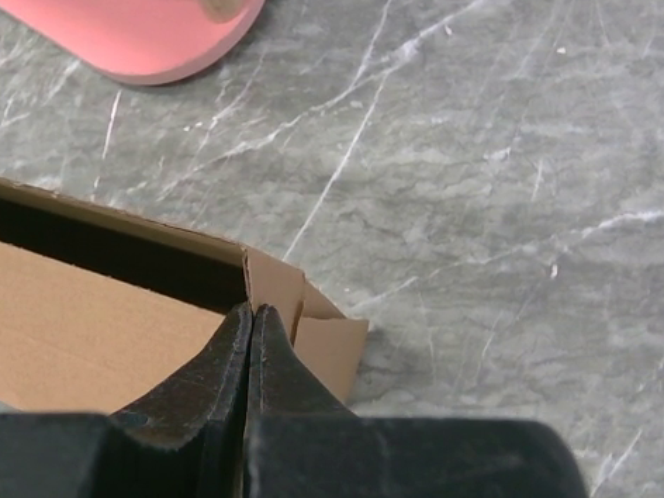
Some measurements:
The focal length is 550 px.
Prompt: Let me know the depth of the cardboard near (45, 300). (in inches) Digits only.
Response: 8.1

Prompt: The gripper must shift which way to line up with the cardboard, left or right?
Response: left

